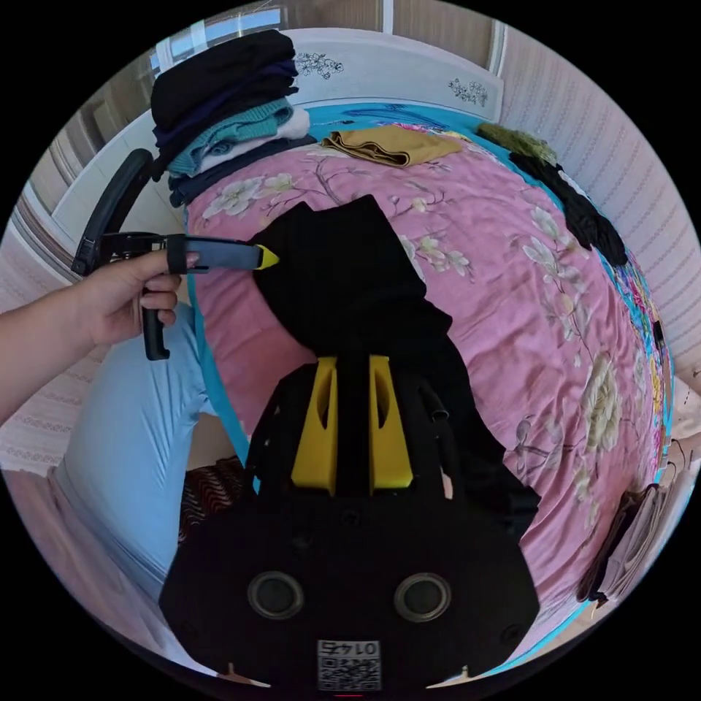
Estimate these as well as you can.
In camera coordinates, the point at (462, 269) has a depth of 22 centimeters.
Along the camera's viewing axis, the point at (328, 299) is 20 centimeters out.
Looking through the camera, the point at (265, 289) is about 21 centimeters away.
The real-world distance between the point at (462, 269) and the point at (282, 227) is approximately 23 centimeters.
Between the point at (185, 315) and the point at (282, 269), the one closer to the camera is the point at (282, 269).
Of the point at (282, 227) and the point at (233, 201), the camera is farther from the point at (233, 201).
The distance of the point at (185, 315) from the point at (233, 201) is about 21 centimeters.
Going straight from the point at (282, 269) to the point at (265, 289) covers 3 centimeters.
